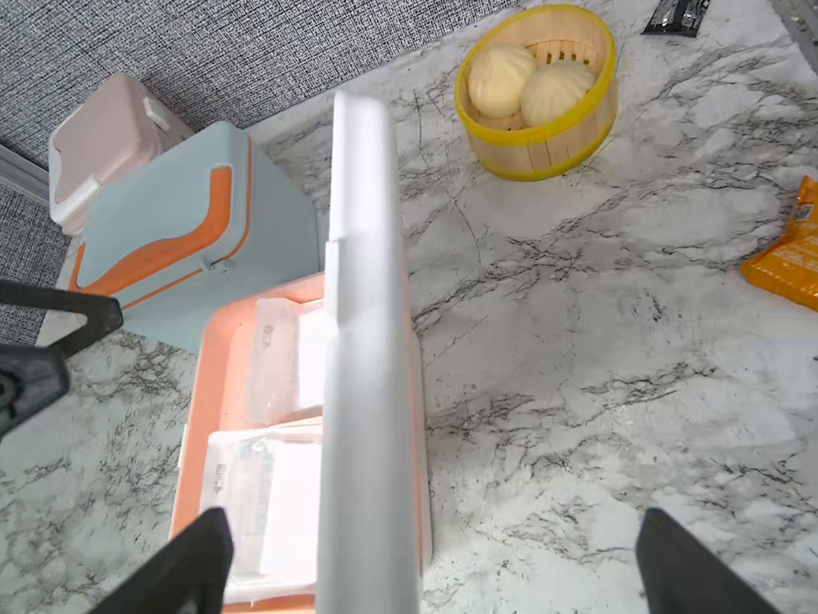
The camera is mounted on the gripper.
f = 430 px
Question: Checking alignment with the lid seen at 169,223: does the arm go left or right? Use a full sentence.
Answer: The lateral correction needed for the lid seen at 169,223 is to the left.

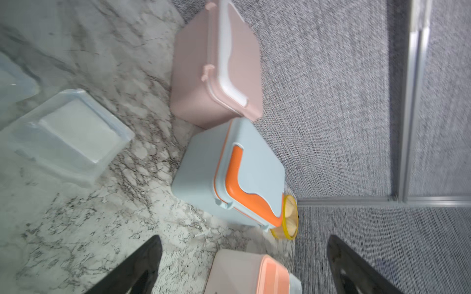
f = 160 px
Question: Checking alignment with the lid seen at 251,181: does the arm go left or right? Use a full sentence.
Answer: The lateral correction needed for the lid seen at 251,181 is to the right.

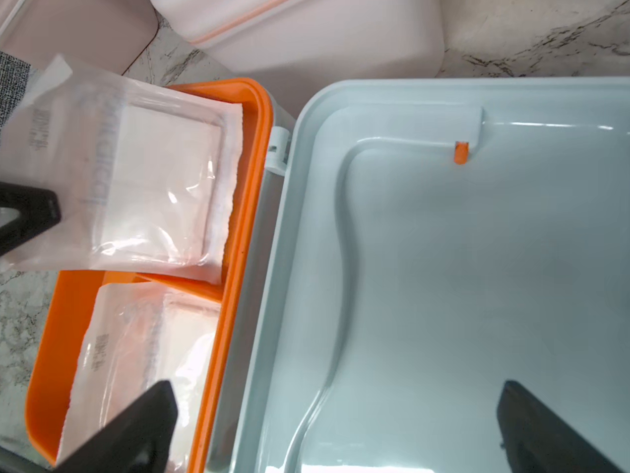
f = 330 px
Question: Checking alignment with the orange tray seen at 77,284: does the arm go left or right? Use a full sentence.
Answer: The lateral correction needed for the orange tray seen at 77,284 is to the left.

